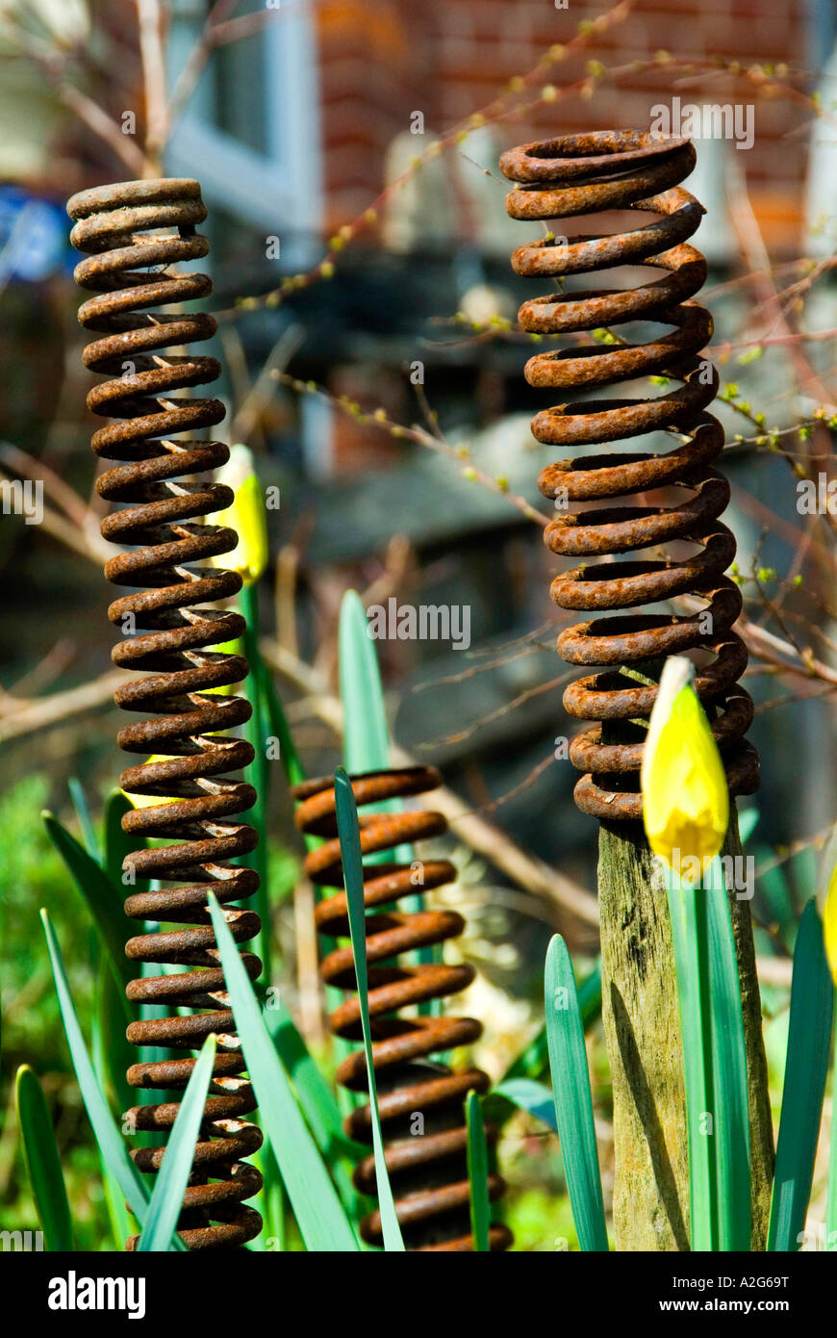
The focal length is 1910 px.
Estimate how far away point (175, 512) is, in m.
0.591
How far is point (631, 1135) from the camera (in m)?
0.586
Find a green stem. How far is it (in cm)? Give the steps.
Pixel: (256, 772)
Edges: (251, 587), (264, 981)
Span in pixels = sqrt((264 - 251)**2 + (981 - 587)**2) = 394 px
Physical span ~ 14.6 cm
Distance from the camera = focal length * physical span / span in pixels = 1910 * 14.6 / 394 = 70.8 cm
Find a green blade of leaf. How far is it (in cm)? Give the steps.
Pixel: (363, 991)
Edges: (339, 767), (391, 1248)
Span in pixels = sqrt((391 - 339)**2 + (1248 - 767)**2) = 484 px
Physical span ~ 14.5 cm
Distance from the camera = focal length * physical span / span in pixels = 1910 * 14.5 / 484 = 57.2 cm
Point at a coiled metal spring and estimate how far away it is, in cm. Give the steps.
Pixel: (171, 669)
Edges: (139, 188), (212, 1247)
Span in pixels = sqrt((212 - 139)**2 + (1247 - 188)**2) = 1062 px
Physical span ~ 33.2 cm
Distance from the camera = focal length * physical span / span in pixels = 1910 * 33.2 / 1062 = 59.7 cm
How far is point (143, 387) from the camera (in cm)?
58.9
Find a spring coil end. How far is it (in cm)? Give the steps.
Pixel: (628, 477)
Edges: (602, 136), (640, 815)
Span in pixels = sqrt((640 - 602)**2 + (815 - 136)**2) = 680 px
Physical span ~ 20.3 cm
Distance from the camera = focal length * physical span / span in pixels = 1910 * 20.3 / 680 = 57.0 cm
